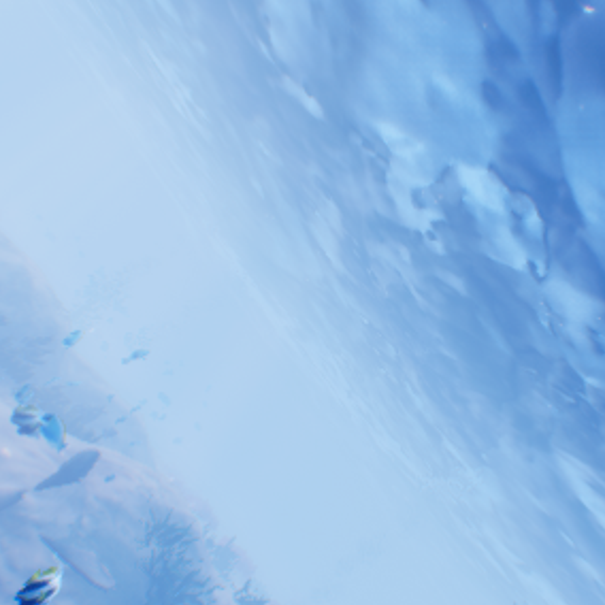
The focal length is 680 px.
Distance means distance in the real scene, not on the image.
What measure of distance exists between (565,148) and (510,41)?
192cm

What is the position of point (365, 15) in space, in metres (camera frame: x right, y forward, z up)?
(1.38, 14.30, 5.93)

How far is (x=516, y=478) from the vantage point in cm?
2512

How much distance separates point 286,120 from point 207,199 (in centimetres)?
2954

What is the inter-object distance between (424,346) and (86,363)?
1288 centimetres

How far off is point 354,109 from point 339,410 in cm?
4720

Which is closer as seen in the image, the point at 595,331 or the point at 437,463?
the point at 595,331

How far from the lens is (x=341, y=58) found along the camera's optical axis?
54.3ft

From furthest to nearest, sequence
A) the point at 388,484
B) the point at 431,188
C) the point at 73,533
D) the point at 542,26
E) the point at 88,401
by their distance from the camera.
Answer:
1. the point at 388,484
2. the point at 88,401
3. the point at 431,188
4. the point at 73,533
5. the point at 542,26

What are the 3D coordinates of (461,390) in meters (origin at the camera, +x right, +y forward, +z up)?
(5.95, 24.59, -3.30)

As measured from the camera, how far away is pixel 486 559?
139 ft

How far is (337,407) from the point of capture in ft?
206

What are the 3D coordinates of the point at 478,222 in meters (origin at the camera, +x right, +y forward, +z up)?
(4.07, 15.28, 1.81)

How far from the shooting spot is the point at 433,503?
157ft

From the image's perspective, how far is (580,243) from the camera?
39.7 feet

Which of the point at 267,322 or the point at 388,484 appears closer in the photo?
the point at 388,484

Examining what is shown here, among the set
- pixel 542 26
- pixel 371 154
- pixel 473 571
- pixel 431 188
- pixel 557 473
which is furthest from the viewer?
pixel 473 571

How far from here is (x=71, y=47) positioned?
70.0 m

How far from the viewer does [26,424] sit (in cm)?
1186

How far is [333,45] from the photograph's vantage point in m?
16.6

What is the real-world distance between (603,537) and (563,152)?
1481 centimetres

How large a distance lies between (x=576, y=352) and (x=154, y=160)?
58731mm

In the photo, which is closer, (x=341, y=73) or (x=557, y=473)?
(x=341, y=73)
